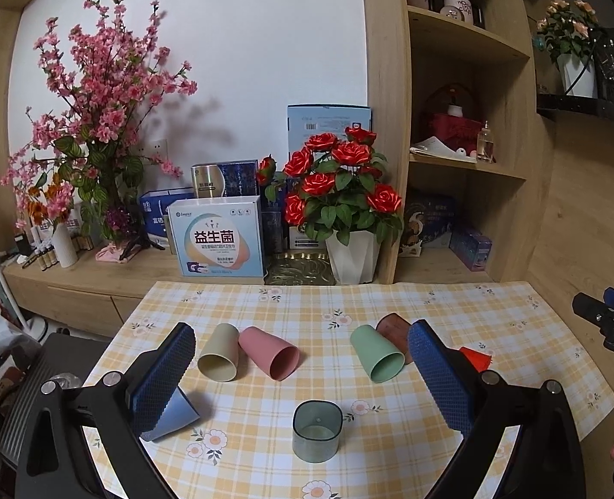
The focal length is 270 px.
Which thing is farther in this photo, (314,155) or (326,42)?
(326,42)

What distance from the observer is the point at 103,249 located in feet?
2.95

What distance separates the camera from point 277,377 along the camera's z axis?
43.4cm

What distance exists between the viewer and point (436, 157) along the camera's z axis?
525mm

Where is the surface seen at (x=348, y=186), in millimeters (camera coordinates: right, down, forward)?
(93, -139, 573)

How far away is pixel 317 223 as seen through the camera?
627 millimetres

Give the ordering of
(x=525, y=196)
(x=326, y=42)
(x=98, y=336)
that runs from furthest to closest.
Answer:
(x=98, y=336) → (x=326, y=42) → (x=525, y=196)

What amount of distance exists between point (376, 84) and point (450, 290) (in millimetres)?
647

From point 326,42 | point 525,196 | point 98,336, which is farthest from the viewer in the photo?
point 98,336

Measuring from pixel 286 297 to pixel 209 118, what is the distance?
0.70 meters

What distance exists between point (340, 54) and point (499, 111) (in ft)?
1.90

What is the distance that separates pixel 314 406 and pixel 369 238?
0.44 m

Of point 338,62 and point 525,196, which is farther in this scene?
point 338,62

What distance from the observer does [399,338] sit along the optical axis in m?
0.46

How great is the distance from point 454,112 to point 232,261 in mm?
869

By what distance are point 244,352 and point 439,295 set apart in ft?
1.70

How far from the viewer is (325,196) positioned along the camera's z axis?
0.56 meters

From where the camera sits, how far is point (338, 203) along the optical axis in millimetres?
555

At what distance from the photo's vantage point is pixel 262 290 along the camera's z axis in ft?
2.26

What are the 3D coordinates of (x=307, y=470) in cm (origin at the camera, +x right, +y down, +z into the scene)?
(0.3, 31.4, 27.8)

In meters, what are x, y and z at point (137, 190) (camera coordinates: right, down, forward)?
(-0.720, -0.250, 0.940)

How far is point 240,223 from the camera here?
28.29 inches

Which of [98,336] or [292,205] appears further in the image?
[98,336]
